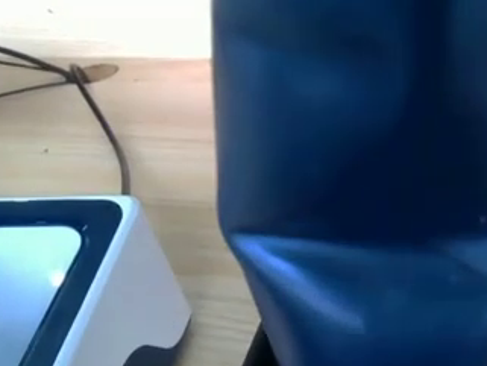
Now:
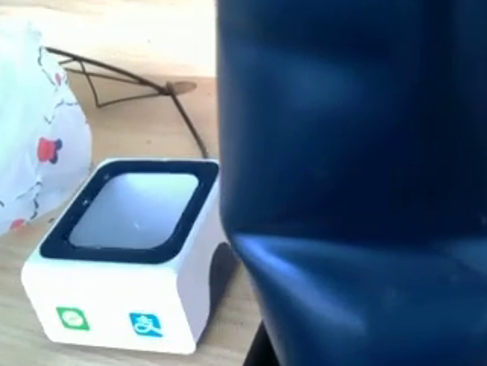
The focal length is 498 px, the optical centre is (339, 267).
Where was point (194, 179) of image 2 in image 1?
[73, 235]
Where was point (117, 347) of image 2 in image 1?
out of view
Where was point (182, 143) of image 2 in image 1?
[92, 151]
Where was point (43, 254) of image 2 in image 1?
out of view
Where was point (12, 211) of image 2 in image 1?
out of view
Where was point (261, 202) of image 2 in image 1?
on the gripper
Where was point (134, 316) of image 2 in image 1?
out of view
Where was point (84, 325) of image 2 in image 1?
out of view
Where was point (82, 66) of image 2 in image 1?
out of view
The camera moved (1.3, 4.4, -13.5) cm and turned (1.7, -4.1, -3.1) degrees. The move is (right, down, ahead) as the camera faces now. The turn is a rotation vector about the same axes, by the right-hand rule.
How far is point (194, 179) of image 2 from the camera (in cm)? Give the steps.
Same point in image 1: (73, 235)
Lens distortion: small
Without the rotation = (73, 235) rotated by (-1.7, 4.1, 3.1) degrees = (119, 238)
Shift in x = 119 - 194 = -75 px
Pixels from centre = 119 - 339 = -220 px
Depth = (focal length · move right - pixels from centre · move ahead) / shift = (498 · 1.3 - (-220) · (-13.5)) / (-75) = (647.4 - 2970) / (-75) = -2322.6 / (-75) = 31.0 cm
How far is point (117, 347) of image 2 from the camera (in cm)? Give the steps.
Same point in image 1: out of view, so can't triangulate
Depth by eye ≈ 28.5 cm
